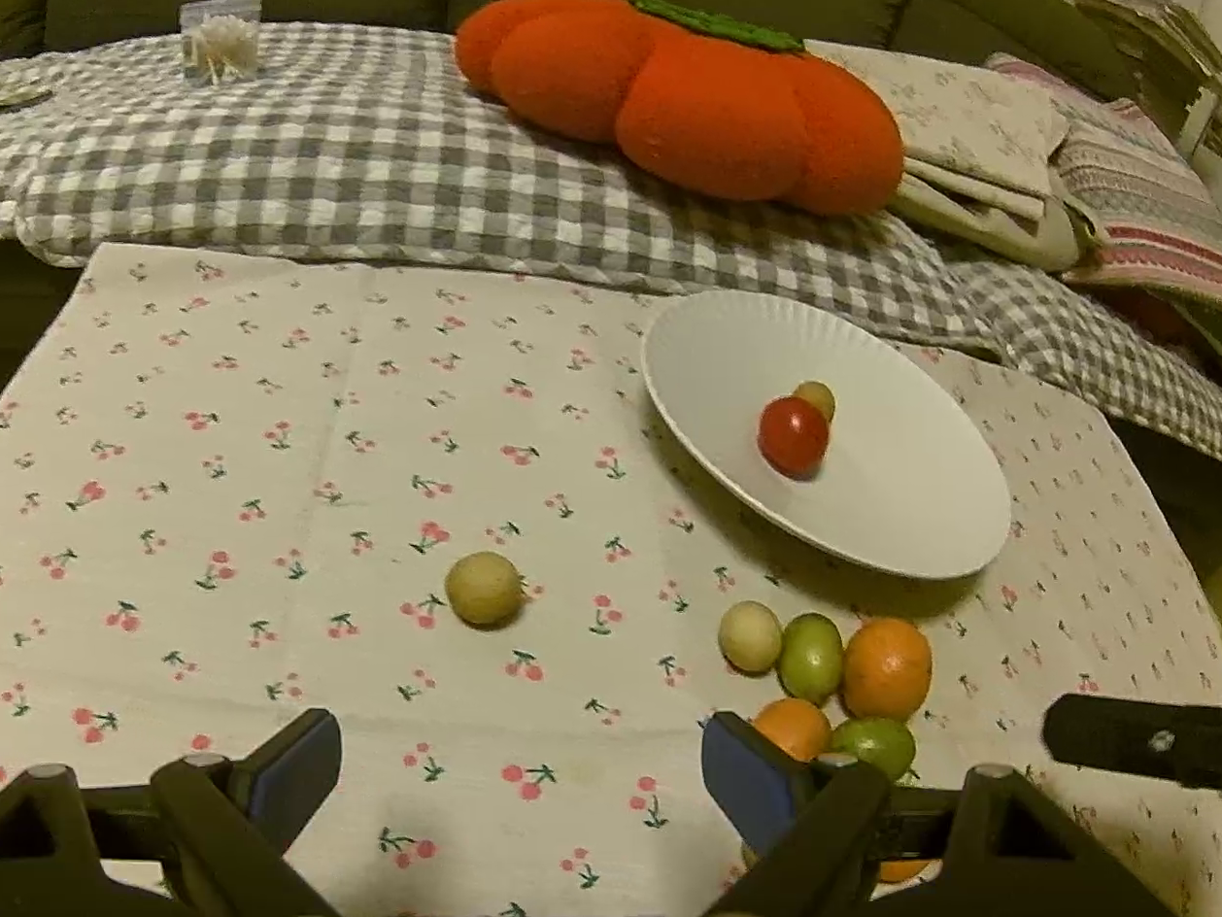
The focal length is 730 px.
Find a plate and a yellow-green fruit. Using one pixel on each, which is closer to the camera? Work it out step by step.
Plate: at (911, 497), depth ≈ 34.5 cm
Yellow-green fruit: at (485, 580), depth ≈ 25.9 cm
Depths: 25.9 < 34.5
Answer: yellow-green fruit
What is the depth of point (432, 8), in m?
0.716
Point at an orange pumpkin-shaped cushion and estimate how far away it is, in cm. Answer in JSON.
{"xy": [728, 119], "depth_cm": 38.1}
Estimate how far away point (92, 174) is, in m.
0.366
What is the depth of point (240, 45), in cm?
46.6
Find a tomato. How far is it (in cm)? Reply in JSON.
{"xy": [793, 431], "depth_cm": 33.4}
